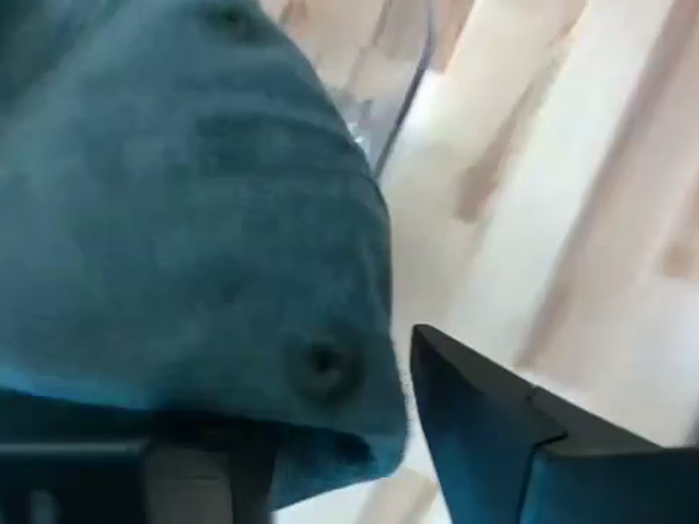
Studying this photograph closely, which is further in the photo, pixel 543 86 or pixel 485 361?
pixel 543 86

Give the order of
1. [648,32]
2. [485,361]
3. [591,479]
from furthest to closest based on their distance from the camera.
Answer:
[648,32], [485,361], [591,479]

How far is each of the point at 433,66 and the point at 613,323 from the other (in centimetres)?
15.6

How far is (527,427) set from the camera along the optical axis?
64 millimetres

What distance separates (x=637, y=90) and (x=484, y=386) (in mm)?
227

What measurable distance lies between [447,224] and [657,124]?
0.367ft

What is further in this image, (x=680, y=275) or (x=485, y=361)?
(x=680, y=275)

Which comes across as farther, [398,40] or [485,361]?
[398,40]

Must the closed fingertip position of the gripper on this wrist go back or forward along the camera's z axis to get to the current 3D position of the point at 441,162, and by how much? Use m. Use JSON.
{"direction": "forward", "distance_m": 0.131}

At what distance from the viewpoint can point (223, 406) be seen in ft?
0.219

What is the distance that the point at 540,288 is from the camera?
241mm

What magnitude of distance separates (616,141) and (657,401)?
0.422 feet

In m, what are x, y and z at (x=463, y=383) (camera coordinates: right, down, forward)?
(0.019, 0.020, 0.079)

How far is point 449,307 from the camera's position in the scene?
24.1 cm

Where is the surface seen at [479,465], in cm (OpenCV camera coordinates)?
(2.0, 3.2, 7.5)

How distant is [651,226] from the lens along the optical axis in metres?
0.240

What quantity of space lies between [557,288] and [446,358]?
0.576ft

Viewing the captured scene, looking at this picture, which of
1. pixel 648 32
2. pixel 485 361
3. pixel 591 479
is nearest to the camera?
pixel 591 479

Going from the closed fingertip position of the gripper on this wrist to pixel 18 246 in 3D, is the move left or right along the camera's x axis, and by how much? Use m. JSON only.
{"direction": "left", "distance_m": 0.064}

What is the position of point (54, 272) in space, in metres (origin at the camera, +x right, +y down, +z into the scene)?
(-0.053, 0.002, 0.080)

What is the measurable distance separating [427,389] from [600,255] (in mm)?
183

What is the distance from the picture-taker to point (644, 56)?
0.240m

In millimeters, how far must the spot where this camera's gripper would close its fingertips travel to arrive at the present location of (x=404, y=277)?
135

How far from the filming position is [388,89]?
0.793ft

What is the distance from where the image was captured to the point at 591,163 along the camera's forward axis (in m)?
0.240

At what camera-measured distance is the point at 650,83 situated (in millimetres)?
240

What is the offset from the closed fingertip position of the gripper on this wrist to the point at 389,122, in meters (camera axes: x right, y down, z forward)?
(0.018, -0.090, 0.132)
